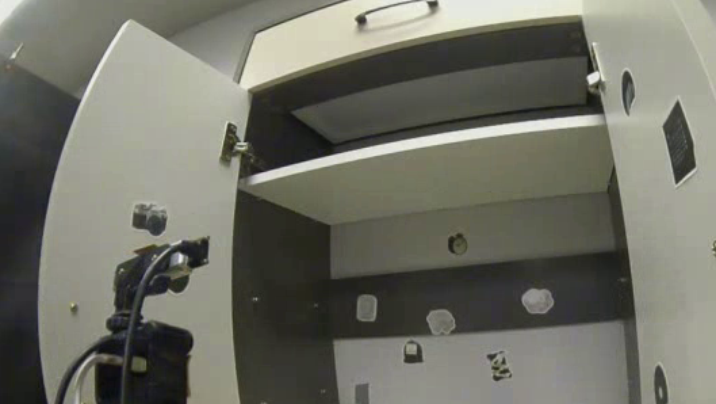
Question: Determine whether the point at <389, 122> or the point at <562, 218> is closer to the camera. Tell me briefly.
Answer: Pretty sure it's the point at <562, 218>.

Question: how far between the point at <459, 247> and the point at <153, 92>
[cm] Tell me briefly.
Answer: Approximately 56.7 centimeters.

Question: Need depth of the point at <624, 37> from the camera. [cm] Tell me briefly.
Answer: Estimated at 26.1 centimeters.

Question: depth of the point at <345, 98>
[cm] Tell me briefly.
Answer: Looks like 72.7 centimeters.

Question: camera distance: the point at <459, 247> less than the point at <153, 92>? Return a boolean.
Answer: False

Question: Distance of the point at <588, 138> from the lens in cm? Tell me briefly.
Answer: I'd say 46.8 centimeters.

